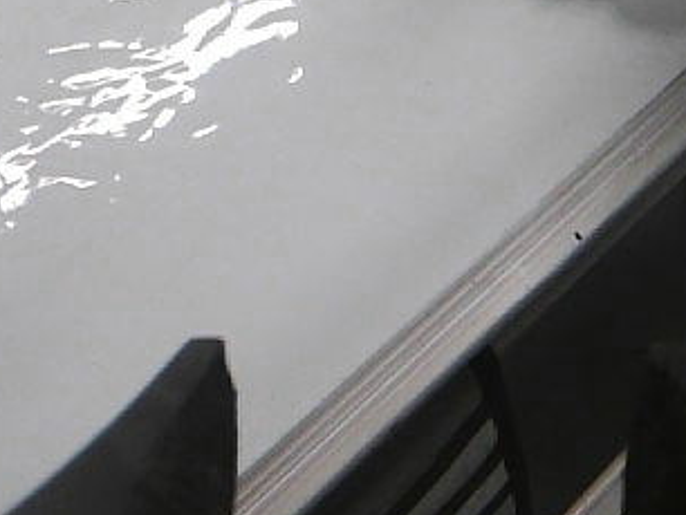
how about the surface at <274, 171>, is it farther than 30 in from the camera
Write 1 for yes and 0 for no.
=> 0
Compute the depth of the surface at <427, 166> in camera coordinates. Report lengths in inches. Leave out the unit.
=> 12.0
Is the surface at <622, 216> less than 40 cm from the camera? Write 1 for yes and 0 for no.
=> 1
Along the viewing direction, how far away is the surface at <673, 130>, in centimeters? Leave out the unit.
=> 33.3
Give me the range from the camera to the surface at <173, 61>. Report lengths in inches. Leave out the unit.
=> 10.9
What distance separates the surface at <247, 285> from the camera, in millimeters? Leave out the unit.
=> 290
